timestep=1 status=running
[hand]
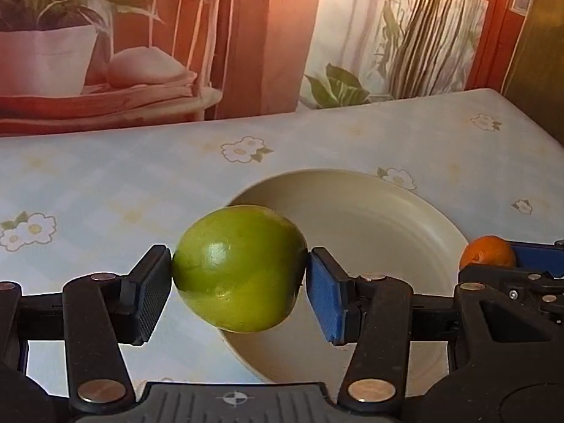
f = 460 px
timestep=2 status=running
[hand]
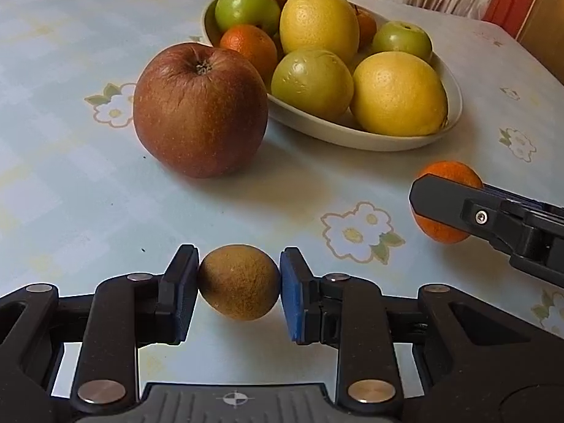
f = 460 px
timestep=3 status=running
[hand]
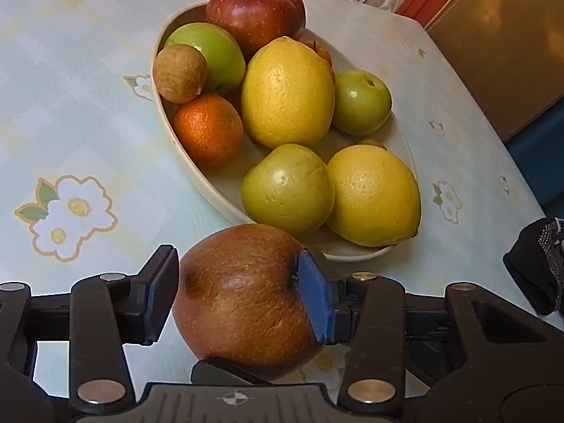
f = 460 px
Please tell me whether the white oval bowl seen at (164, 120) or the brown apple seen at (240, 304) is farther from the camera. white oval bowl
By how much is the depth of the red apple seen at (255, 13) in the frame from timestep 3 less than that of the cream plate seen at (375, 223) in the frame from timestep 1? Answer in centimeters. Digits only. 8
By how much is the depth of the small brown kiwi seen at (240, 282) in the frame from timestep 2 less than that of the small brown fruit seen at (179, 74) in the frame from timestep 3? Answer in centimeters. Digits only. 8
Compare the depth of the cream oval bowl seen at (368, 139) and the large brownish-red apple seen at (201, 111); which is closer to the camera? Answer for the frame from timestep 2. large brownish-red apple
